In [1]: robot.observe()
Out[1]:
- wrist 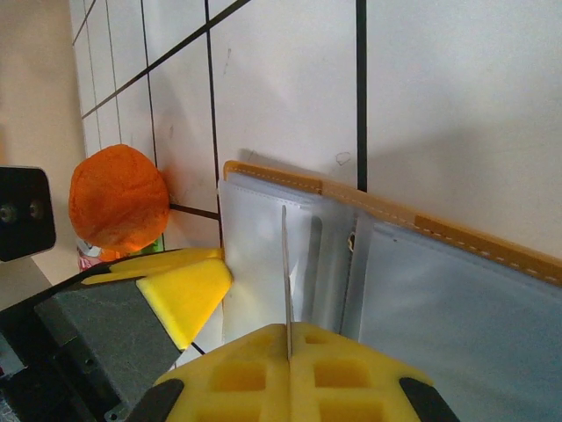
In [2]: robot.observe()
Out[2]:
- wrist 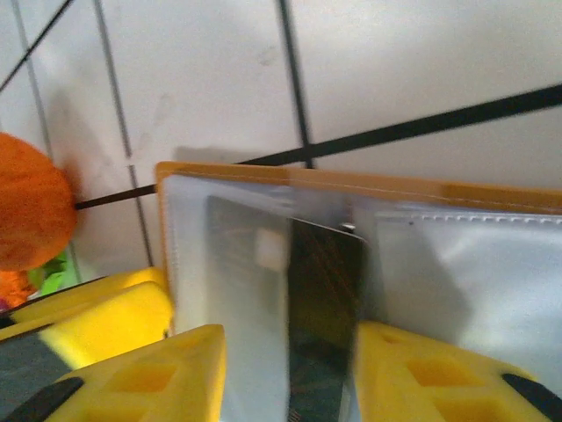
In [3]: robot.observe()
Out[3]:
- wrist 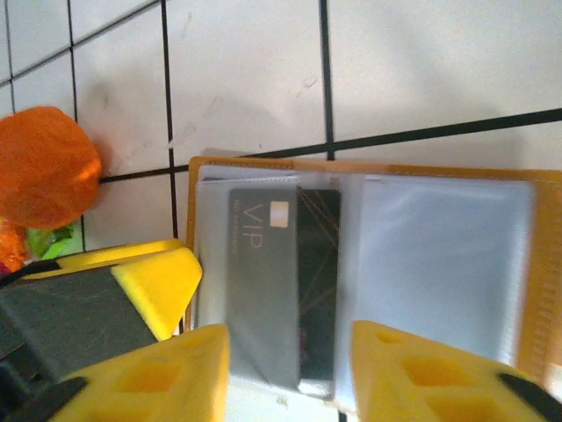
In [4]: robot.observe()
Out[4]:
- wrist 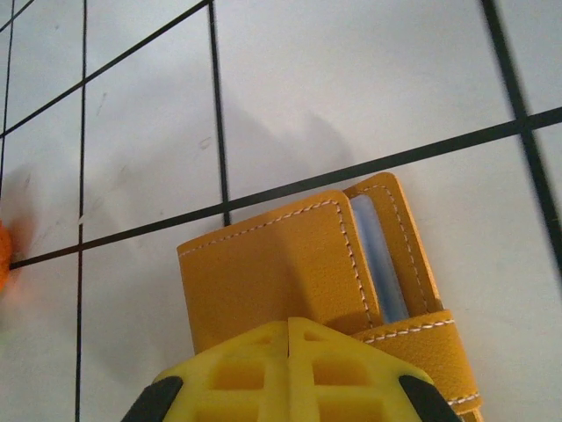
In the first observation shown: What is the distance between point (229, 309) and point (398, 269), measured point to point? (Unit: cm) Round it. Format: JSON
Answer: {"value_cm": 11}
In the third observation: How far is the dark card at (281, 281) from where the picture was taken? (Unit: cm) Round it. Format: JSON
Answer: {"value_cm": 15}
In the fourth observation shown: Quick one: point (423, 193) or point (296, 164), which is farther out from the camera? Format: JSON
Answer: {"value": "point (296, 164)"}
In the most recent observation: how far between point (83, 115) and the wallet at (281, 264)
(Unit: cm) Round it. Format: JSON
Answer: {"value_cm": 16}
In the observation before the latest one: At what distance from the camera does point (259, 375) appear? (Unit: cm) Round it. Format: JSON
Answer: {"value_cm": 17}
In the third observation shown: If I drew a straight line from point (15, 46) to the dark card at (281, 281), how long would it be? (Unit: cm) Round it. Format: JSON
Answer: {"value_cm": 32}
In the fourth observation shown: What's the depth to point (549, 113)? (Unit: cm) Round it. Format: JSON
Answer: {"value_cm": 8}
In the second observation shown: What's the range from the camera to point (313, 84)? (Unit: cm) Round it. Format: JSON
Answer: {"value_cm": 9}
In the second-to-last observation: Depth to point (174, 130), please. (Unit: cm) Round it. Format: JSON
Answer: {"value_cm": 20}
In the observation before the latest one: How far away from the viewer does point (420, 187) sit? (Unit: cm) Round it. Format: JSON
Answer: {"value_cm": 12}
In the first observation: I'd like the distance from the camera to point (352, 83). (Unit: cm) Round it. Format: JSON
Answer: {"value_cm": 11}
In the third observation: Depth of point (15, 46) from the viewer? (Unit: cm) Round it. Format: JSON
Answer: {"value_cm": 30}
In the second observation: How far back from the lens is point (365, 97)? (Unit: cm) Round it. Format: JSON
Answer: {"value_cm": 8}
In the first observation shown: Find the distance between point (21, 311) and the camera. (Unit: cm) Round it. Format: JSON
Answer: {"value_cm": 14}
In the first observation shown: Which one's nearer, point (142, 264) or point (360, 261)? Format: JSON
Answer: {"value": "point (360, 261)"}
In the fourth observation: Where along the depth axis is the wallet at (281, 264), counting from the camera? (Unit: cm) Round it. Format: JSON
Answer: {"value_cm": 10}
